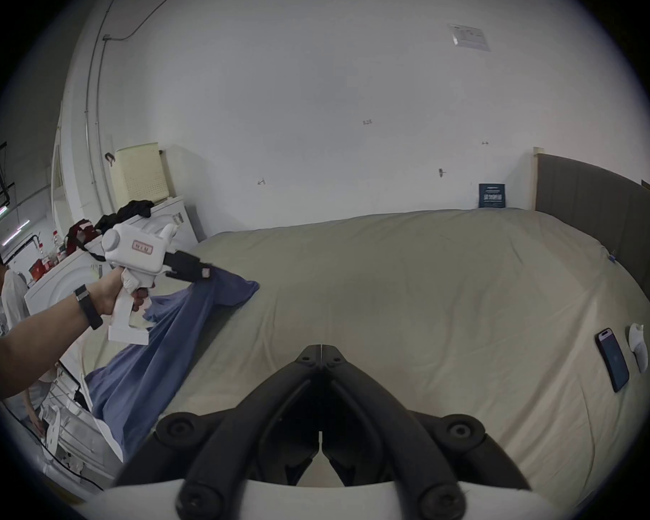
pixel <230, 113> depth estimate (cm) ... 92.0
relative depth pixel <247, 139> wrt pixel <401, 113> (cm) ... 22.6
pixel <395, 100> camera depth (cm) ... 73.9
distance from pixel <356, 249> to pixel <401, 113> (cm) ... 72.5
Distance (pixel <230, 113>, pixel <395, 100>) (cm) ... 92.2
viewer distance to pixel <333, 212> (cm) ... 109.1
